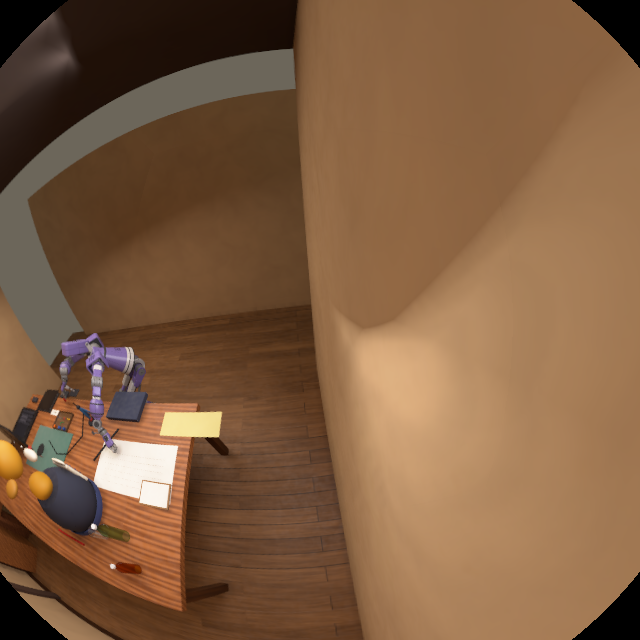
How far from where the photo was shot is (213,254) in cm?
297.0

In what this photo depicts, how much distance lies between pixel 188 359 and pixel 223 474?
1.645m

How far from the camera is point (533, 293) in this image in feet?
0.229

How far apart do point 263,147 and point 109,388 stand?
367.4 centimetres

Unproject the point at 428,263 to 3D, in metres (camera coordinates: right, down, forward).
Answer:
(0.074, -0.039, 0.154)

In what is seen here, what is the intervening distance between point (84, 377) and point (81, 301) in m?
1.433

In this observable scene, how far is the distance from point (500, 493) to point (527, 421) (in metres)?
0.048

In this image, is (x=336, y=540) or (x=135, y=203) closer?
(x=336, y=540)

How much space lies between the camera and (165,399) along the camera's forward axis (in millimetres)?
2354

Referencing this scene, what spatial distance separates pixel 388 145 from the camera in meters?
0.171

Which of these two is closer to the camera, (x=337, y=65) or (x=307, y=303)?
(x=337, y=65)

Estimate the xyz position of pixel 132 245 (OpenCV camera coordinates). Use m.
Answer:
(-2.634, -1.046, 2.634)

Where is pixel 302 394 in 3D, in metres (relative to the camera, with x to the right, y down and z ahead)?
(-0.179, 0.763, 2.431)

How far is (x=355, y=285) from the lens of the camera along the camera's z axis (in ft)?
1.263

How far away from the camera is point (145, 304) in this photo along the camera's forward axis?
3.238m

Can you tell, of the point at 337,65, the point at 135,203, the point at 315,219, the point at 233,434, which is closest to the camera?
the point at 337,65

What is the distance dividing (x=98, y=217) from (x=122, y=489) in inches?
134.13

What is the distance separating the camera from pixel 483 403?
0.106m

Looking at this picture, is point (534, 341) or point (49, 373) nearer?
point (534, 341)

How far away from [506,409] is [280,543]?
206.9cm

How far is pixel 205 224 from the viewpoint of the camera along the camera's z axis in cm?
270.2

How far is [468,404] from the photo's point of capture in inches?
4.71

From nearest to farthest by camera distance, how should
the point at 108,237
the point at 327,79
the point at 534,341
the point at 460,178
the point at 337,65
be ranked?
the point at 534,341 < the point at 460,178 < the point at 337,65 < the point at 327,79 < the point at 108,237
